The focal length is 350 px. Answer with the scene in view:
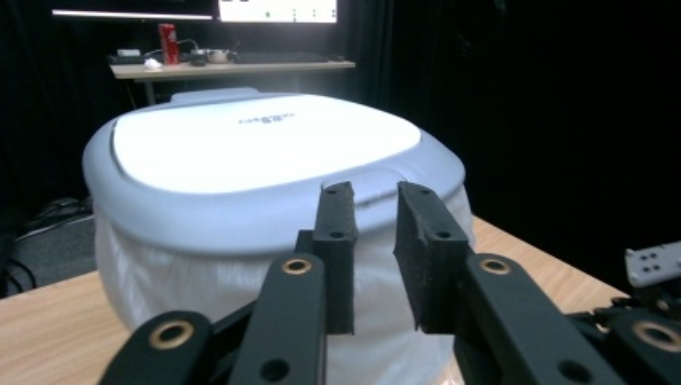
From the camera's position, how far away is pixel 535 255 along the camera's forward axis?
1.719 ft

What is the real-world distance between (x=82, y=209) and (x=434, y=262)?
2136mm

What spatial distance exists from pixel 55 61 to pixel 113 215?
1.914 meters

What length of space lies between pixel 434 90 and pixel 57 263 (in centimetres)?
177.1

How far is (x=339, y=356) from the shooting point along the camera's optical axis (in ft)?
0.527

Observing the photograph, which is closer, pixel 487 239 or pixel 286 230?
pixel 286 230

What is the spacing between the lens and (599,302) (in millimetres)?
441

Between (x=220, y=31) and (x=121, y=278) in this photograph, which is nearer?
(x=121, y=278)

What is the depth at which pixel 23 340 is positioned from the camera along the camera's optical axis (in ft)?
1.174

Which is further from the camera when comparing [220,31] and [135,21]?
[220,31]

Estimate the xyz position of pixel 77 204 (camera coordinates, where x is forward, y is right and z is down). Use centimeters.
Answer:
(177.7, -135.1, 5.9)

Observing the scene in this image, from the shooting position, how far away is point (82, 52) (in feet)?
5.090

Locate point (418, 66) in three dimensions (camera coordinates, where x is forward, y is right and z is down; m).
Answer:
(1.635, 0.364, -0.596)

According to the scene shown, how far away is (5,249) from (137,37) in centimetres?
102.3

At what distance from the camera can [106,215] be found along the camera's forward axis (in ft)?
0.456

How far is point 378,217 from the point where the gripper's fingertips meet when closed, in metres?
0.028

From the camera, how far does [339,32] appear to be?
2002 mm

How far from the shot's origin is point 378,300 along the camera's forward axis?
15.2 cm

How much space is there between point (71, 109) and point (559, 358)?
2083 millimetres

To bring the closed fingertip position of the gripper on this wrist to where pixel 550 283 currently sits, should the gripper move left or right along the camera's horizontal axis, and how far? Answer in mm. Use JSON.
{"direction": "right", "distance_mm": 274}

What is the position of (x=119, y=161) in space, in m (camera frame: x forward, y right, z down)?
(0.161, -0.103, -0.015)

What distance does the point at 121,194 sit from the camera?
5.45 inches

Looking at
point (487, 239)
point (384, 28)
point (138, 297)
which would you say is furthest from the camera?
point (384, 28)

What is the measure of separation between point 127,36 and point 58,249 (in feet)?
3.220

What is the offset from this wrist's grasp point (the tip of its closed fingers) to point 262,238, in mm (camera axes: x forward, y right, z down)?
(6, -36, 8)

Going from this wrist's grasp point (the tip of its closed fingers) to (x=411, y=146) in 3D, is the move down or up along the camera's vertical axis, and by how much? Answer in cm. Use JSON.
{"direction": "up", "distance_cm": 3.4}

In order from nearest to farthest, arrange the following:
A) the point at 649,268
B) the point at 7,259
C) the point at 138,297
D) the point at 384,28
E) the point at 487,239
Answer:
the point at 138,297, the point at 649,268, the point at 487,239, the point at 7,259, the point at 384,28
